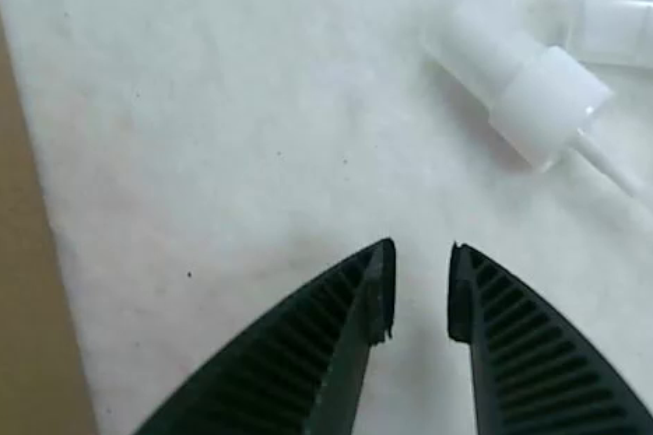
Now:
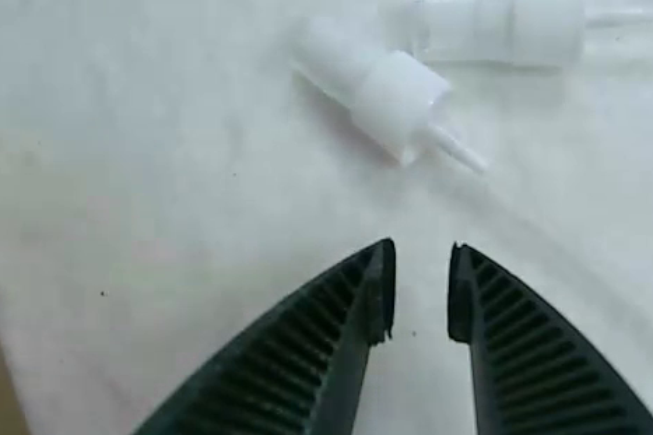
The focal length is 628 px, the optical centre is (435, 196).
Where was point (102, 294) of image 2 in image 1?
[189, 274]
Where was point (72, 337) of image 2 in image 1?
[156, 315]
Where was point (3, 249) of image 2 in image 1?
[90, 210]
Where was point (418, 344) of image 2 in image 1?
hidden
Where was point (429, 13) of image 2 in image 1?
[589, 9]
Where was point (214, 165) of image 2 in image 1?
[326, 148]
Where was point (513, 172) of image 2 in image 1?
out of view
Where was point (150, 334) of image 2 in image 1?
[241, 323]
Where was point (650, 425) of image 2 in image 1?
on the gripper
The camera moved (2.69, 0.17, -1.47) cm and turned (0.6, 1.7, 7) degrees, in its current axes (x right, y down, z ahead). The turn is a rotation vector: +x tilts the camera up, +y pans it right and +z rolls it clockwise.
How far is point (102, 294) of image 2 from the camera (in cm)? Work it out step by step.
In image 1: (189, 274)
Lens distortion: small
With the camera's turn undone = (189, 274) rotated by (-0.6, -1.7, -7) degrees = (179, 313)
Parallax in x = 179 - 102 = 77 px
Pixels from centre = 179 - 435 = -256 px
Depth = (focal length * move right - pixels from centre * move ahead) / parallax = (628 * 2.69 - (-256) * (-1.47)) / 77 = (1689.32 - 376.32) / 77 = 1313 / 77 = 17.1 cm
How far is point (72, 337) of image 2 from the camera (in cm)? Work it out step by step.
In image 1: (156, 315)
Lens distortion: small
With the camera's turn undone = (156, 315) rotated by (-0.6, -1.7, -7) degrees = (150, 358)
Parallax in x = 150 - 72 = 78 px
Pixels from centre = 150 - 435 = -285 px
Depth = (focal length * move right - pixels from centre * move ahead) / parallax = (628 * 2.69 - (-285) * (-1.47)) / 78 = (1689.32 - 418.95) / 78 = 1270.37 / 78 = 16.3 cm
